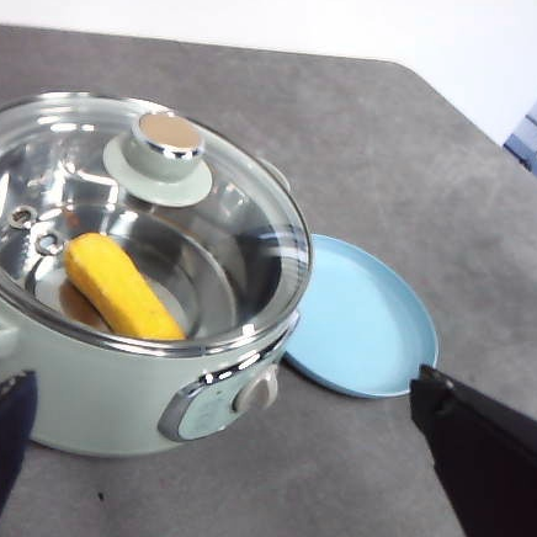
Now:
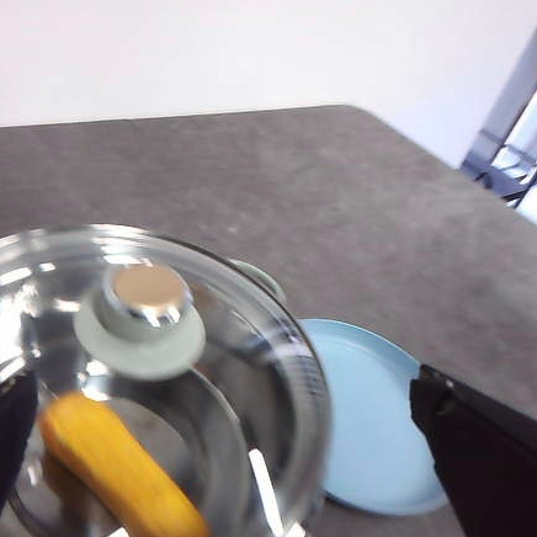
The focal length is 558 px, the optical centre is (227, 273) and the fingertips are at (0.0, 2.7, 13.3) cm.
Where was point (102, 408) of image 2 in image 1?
[118, 247]
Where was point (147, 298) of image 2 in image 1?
[166, 139]
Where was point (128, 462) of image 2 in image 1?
[133, 287]
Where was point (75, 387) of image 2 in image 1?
[96, 230]
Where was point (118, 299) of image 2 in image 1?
[142, 133]
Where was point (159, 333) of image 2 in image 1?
[172, 167]
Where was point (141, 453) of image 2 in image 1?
[144, 285]
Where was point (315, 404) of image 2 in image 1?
[298, 267]
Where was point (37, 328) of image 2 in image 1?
[74, 187]
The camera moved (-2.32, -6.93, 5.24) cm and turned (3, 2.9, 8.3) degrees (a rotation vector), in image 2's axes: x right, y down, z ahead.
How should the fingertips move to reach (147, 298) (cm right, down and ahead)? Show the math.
Same point in image 1: (166, 139)
Lens distortion: small
Without the rotation = (166, 139) rotated by (-3, -2.9, -8.3) degrees = (122, 181)
Parallax in y = 181 - 298 = -117 px
Pixels from centre = 181 - 273 = -92 px
Depth = (focal length * move down - pixels from centre * move ahead) / parallax = (558 * (-6.93) - (-92) * 5.24) / (-117) = (-3866.94 - (-482.08)) / (-117) = -3384.86 / (-117) = 28.9 cm
Right of the camera = (x - centre x) * depth / focal length = (147 - 227) * 28.9 / 558 = -4.1 cm
Down from the camera = (y - centre y) * depth / focal length = (298 - 273) * 28.9 / 558 = 1.3 cm
Offset = (right, down, depth) - fingertips = (-4.1, 1.3, 28.9) - (0.0, 2.7, 13.3) = (-4.1, -1.4, 15.6) cm
If I closed now, would that point be between the fingertips? no
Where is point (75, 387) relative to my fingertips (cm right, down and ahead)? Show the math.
Same point in image 1: (96, 230)
Lens distortion: small
Without the rotation = (96, 230) rotated by (-3, -2.9, -8.3) degrees = (63, 280)
Parallax in y = 280 - 387 = -107 px
Pixels from centre = 280 - 273 = 7 px
Depth = (focal length * move down - pixels from centre * move ahead) / parallax = (558 * (-6.93) - 7 * 5.24) / (-107) = (-3866.94 - 36.68) / (-107) = -3903.62 / (-107) = 36.5 cm
Right of the camera = (x - centre x) * depth / focal length = (75 - 227) * 36.5 / 558 = -9.9 cm
Down from the camera = (y - centre y) * depth / focal length = (387 - 273) * 36.5 / 558 = 7.5 cm
Offset = (right, down, depth) - fingertips = (-9.9, 7.5, 36.5) - (0.0, 2.7, 13.3) = (-9.9, 4.8, 23.2) cm
If I closed now, would that point be between the fingertips? no
